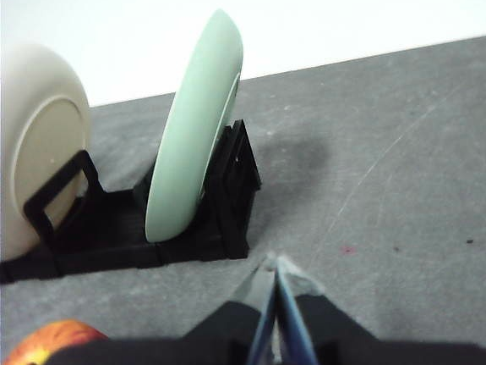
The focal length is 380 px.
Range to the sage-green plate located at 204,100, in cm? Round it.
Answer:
The depth is 24 centimetres.
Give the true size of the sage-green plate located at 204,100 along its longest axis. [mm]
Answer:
Around 175 millimetres long.
